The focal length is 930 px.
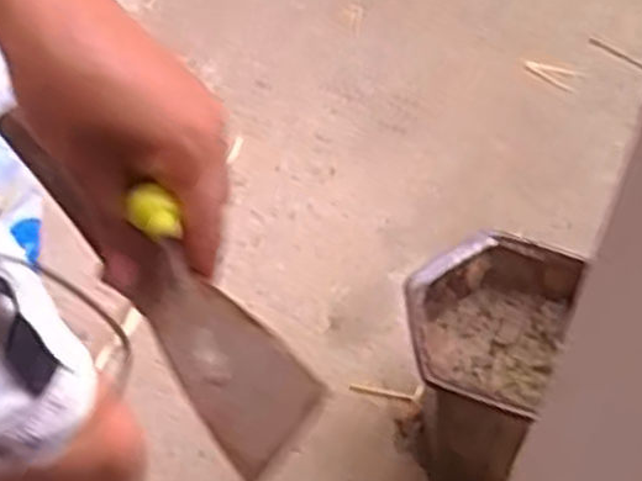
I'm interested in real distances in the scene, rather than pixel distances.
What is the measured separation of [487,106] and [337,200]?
331mm

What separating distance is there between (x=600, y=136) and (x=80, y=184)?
139.8 cm

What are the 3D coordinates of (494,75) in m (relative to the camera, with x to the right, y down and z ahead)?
(0.316, -0.300, 1.676)

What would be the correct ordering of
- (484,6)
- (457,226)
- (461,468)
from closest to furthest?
1. (461,468)
2. (457,226)
3. (484,6)

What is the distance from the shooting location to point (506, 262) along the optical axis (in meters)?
1.106

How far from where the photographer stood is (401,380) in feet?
4.349

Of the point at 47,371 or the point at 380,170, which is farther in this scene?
the point at 380,170

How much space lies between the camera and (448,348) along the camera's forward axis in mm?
1091

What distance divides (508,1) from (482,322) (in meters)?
1.033

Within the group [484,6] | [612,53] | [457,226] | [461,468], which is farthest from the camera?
[484,6]

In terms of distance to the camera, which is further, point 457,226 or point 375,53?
point 375,53

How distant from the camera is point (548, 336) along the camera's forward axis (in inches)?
42.80

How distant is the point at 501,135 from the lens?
162.5cm

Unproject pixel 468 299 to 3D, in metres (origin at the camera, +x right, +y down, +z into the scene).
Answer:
(0.178, 0.071, 1.113)

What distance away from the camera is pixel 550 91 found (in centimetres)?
167.2

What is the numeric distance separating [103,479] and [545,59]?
1360 millimetres

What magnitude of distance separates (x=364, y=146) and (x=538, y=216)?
0.323 m

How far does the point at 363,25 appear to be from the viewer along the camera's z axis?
1811 mm

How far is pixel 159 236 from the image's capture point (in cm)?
33.7

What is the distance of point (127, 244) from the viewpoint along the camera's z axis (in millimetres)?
355

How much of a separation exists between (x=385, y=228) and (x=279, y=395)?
119.6 cm

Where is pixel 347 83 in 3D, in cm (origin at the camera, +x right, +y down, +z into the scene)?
(5.0, -29.5, 172.8)

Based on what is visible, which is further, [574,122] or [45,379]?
[574,122]
